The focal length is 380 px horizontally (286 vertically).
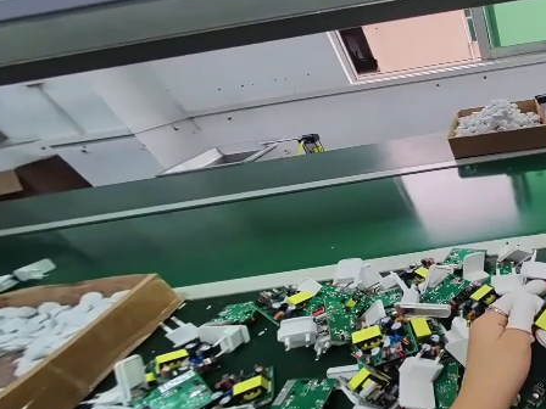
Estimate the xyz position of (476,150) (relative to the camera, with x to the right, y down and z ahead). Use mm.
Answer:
(439, -181, 840)

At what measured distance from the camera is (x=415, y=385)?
0.29 m

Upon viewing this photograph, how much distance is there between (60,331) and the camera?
2.293 ft

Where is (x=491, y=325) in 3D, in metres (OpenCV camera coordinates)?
(0.140, 0.117, 0.242)

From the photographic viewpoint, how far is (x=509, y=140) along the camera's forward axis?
0.78 meters

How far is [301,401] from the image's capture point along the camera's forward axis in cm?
37.1

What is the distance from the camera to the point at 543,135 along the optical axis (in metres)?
0.74

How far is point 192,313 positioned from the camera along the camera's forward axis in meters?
0.67

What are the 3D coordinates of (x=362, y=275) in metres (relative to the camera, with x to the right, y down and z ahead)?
(0.094, 0.115, 0.479)

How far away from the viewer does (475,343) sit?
241mm

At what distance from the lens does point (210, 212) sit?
275.6 centimetres

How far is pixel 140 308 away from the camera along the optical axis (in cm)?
62.9
